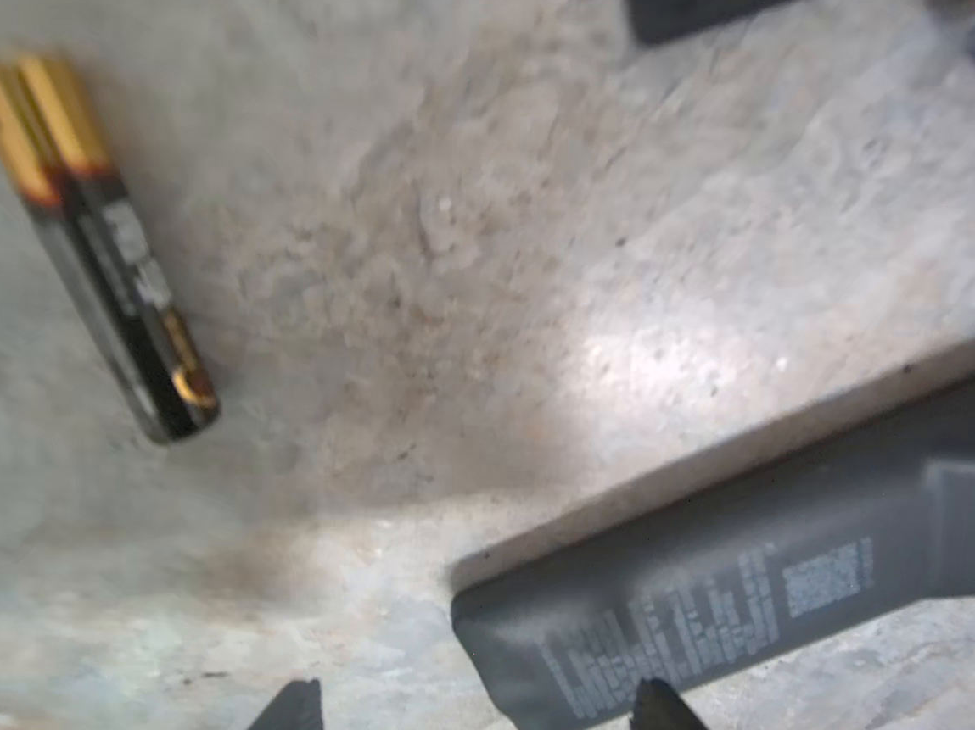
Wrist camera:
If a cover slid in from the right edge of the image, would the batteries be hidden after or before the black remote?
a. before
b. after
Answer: b
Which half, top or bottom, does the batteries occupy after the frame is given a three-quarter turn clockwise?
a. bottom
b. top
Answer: a
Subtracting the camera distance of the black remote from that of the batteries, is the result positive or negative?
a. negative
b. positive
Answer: a
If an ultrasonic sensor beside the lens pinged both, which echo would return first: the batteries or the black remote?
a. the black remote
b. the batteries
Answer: b
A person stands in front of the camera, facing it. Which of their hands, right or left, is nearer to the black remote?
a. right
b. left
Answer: b
